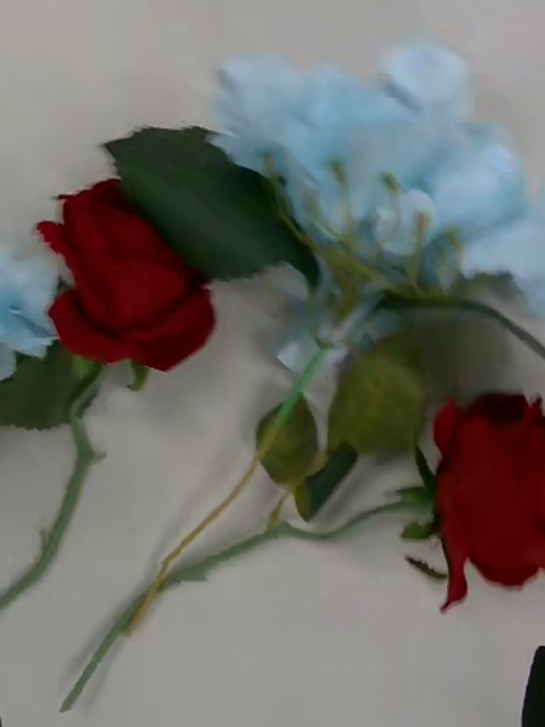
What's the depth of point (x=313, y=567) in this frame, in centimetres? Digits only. 31.0
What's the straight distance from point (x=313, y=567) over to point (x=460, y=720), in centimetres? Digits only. 10.5
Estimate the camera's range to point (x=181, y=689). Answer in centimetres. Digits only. 32.8
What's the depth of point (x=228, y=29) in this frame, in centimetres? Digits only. 29.7
